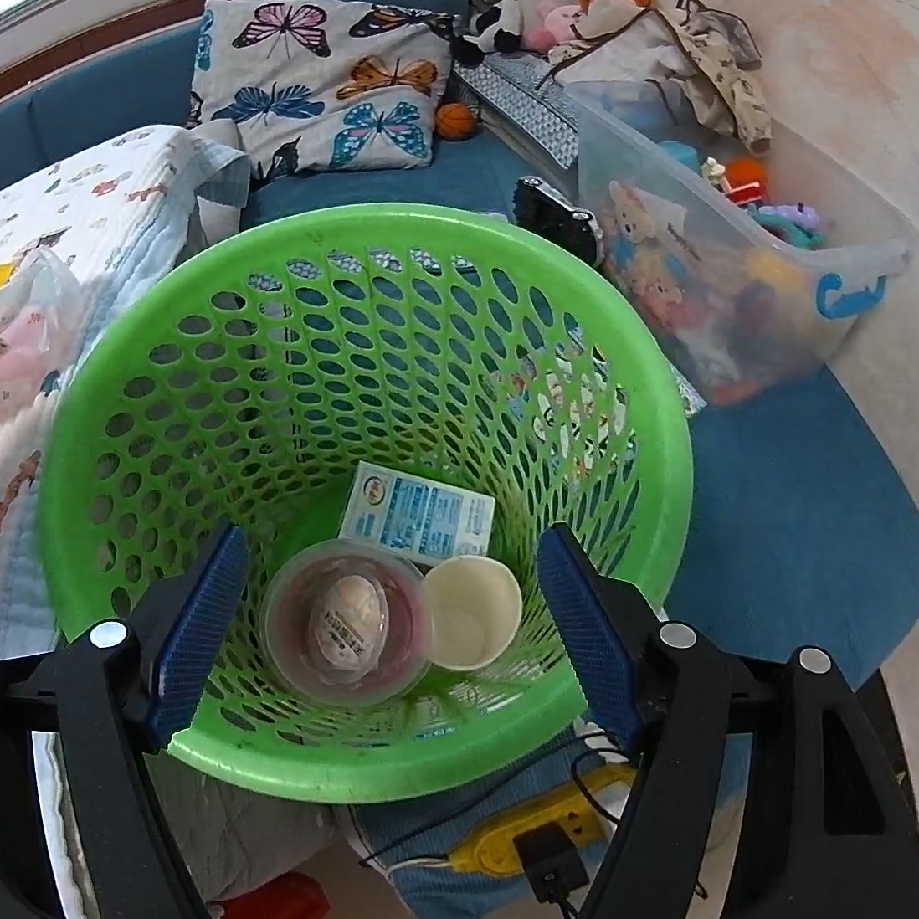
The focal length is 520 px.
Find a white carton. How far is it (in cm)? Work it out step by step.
Pixel: (427, 521)
Opposite edges: (349, 500), (488, 539)
Apparent span = √((488 - 349)² + (539 - 500)²) = 144 px
True span ≈ 10.4 cm
Depth = focal length · true span / apparent span = 520 · 10.4 / 144 = 37.6 cm
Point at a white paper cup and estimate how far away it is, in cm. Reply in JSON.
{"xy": [473, 596], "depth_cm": 30.7}
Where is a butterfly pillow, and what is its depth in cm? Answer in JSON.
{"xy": [320, 82], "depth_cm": 95.3}
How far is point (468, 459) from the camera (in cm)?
38.3
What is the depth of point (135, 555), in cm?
21.3
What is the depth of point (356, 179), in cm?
94.7
